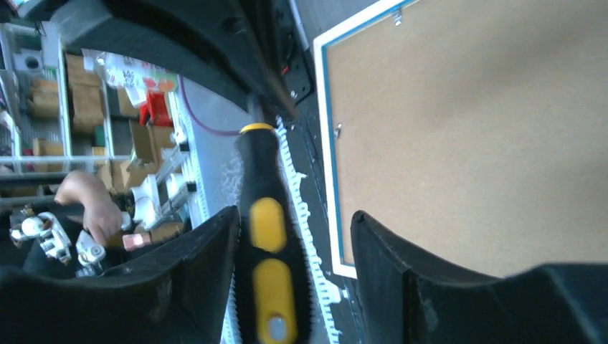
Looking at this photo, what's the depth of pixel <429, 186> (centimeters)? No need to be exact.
34

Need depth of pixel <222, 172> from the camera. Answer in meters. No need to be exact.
0.71

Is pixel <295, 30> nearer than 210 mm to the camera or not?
No.

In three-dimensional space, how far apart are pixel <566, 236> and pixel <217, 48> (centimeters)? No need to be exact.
30

